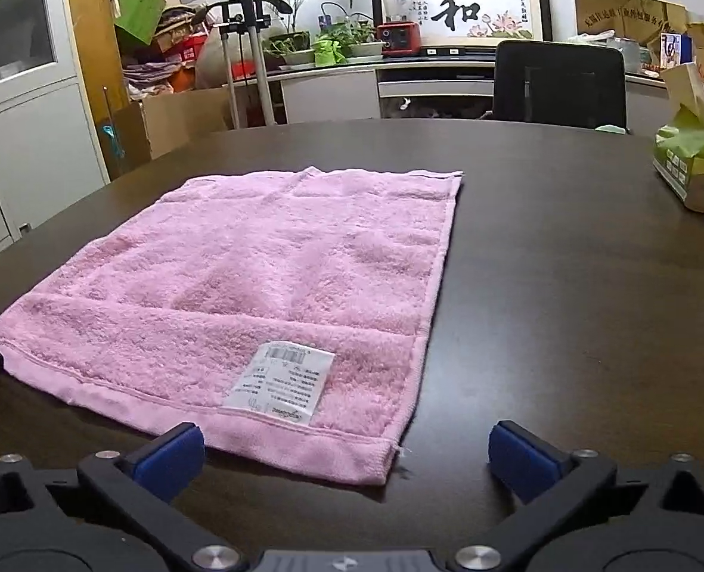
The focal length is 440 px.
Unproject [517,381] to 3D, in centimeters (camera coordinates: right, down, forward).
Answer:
(7.2, 4.0, 18.0)

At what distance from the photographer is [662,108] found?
48.86 inches

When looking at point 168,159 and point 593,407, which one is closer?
point 593,407

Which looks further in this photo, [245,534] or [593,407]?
[593,407]

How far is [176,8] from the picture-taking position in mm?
1946

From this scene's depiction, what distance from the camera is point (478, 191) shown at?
38.4 centimetres

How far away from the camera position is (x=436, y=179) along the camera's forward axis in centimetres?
41.5

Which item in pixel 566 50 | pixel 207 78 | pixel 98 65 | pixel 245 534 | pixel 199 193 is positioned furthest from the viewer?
pixel 207 78

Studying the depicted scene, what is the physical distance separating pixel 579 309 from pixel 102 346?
0.271m

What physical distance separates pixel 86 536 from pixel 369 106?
1.784 m

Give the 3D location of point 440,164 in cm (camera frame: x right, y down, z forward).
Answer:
(9.6, -13.3, 46.5)

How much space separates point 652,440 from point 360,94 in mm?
1725

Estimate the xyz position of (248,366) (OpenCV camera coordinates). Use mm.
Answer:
(-47, 36, 196)

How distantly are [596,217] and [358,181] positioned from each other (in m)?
0.219

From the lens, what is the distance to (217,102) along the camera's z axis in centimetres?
187.6

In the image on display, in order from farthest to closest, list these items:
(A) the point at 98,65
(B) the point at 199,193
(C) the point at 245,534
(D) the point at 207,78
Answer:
1. (D) the point at 207,78
2. (A) the point at 98,65
3. (B) the point at 199,193
4. (C) the point at 245,534

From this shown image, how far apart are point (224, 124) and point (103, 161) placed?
29.03 inches

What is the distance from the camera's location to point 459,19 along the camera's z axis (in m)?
1.828

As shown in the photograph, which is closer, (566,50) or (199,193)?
(199,193)

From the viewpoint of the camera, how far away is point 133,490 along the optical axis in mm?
70

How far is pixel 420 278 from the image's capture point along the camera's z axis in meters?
0.252

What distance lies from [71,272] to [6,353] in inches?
4.14

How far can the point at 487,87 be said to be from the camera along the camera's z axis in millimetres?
1522
